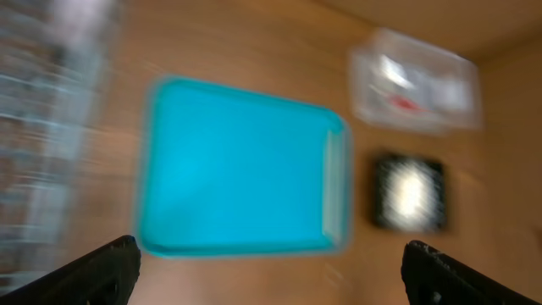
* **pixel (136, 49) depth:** 46.9 cm
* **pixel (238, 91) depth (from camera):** 53.0 cm
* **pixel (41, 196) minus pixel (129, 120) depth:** -7.3 cm
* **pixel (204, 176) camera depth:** 49.2 cm
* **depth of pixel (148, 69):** 47.3 cm
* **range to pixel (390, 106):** 69.5 cm
